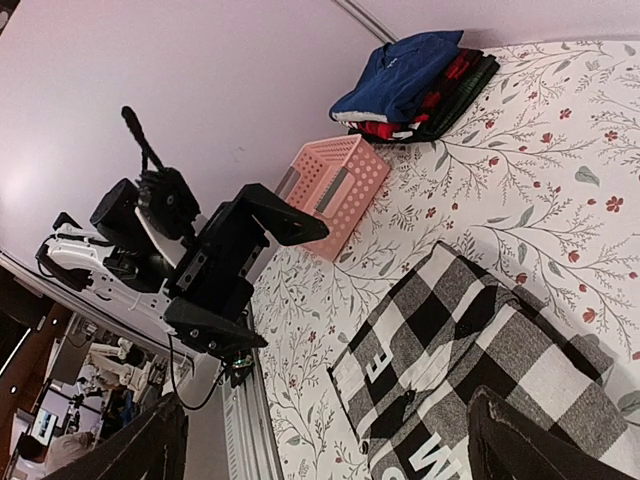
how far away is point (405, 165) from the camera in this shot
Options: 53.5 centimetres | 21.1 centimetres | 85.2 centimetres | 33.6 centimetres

53.5 centimetres

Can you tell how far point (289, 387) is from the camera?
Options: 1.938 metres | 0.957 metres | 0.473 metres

0.473 metres

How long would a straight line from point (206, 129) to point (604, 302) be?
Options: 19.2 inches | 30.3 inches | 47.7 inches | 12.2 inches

30.3 inches

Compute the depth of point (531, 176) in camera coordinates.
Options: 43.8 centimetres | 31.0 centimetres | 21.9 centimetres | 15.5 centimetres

31.0 centimetres

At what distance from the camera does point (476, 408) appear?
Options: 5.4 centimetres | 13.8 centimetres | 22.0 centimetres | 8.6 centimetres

8.6 centimetres

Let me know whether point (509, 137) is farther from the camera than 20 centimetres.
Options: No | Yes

Yes

